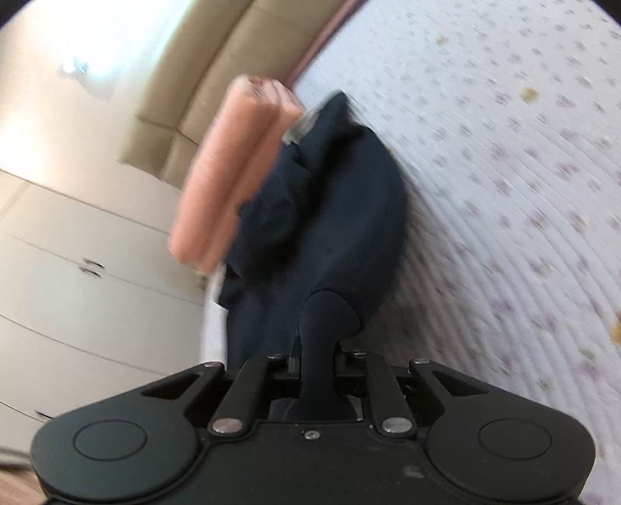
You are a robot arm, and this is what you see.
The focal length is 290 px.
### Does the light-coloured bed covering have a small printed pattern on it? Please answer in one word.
Yes

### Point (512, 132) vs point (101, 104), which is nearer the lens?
Point (512, 132), by the look of it.

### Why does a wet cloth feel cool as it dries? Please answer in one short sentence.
Evaporating water absorbs heat from the cloth and its surroundings.

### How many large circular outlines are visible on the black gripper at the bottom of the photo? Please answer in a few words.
Two circular outlines

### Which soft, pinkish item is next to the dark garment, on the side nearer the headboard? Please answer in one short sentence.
A folded or rolled pink item is next to the dark garment.

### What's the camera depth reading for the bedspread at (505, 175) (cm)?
19.6 cm.

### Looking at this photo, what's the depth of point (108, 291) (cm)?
About 131.6 cm from the camera.

